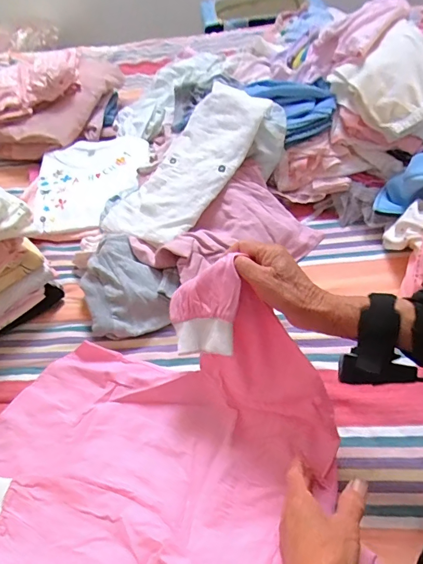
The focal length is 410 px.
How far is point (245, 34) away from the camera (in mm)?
1337

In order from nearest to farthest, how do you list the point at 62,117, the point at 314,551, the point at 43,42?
the point at 314,551 < the point at 62,117 < the point at 43,42

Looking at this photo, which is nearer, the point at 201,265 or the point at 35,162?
the point at 201,265

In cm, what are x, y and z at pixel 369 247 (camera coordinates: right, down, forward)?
(26.1, -5.7, 68.2)

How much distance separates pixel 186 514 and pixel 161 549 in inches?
1.67

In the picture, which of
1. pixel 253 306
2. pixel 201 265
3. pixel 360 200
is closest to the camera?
pixel 253 306

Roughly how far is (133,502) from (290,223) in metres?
0.476

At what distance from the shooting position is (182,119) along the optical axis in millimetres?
906

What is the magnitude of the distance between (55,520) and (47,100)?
852mm

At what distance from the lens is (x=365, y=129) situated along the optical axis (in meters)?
0.697

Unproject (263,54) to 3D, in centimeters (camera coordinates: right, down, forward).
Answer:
(12.7, -56.2, 102.1)

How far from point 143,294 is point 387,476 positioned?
385mm

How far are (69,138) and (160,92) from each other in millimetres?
268

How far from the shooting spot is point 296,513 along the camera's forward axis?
1.163 feet

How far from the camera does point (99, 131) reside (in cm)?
96.4

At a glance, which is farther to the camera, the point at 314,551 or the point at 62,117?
the point at 62,117

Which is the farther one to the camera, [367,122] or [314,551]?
[367,122]

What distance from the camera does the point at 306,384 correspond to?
467 millimetres

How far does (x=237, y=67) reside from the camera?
100.8 centimetres

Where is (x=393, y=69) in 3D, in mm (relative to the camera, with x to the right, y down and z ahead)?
(293, -342, 668)

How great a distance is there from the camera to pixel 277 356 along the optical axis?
473mm

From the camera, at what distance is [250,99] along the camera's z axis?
28.37 inches

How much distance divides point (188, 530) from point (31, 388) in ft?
0.934
